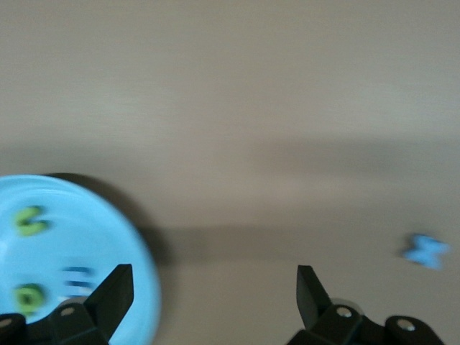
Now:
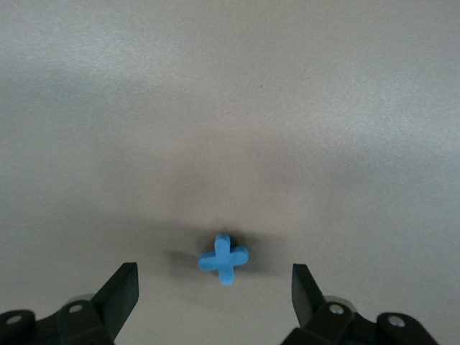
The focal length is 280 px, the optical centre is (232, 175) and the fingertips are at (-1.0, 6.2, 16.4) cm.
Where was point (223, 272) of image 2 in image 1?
[429, 259]
